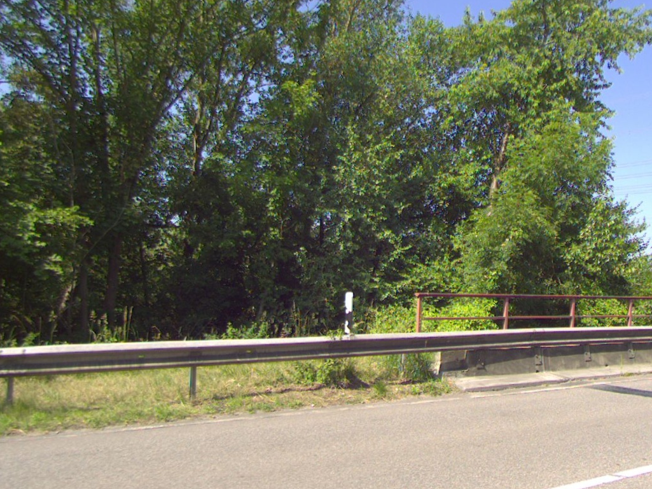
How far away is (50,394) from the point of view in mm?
7929

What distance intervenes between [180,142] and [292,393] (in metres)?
17.5

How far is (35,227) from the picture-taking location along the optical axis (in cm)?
1268

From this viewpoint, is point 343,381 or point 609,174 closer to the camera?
point 343,381

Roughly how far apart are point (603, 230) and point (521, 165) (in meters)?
3.04

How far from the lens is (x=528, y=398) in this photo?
821 cm

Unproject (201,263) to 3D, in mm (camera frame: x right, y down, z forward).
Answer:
(-3559, 549, 18306)

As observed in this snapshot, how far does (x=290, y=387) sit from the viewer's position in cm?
829

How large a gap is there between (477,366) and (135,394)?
5.32 m

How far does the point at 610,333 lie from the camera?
11.7m

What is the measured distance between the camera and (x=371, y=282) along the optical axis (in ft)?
56.7

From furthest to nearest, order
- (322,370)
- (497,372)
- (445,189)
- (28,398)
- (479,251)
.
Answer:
(445,189) > (479,251) > (497,372) > (322,370) > (28,398)

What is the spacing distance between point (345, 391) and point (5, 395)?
401cm

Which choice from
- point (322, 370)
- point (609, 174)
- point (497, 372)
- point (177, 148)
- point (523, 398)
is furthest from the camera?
point (177, 148)

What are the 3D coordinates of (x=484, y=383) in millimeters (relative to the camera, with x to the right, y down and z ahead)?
(2449, 2062, 9424)

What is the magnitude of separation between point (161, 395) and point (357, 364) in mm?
3023

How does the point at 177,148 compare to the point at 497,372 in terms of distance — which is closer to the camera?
the point at 497,372

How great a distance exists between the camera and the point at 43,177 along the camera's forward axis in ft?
48.7

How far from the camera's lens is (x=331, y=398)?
8084 millimetres

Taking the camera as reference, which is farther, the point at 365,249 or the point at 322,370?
the point at 365,249

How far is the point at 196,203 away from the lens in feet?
63.4

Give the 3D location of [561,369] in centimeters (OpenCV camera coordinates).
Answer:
(413, 209, 1061)

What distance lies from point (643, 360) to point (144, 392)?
369 inches
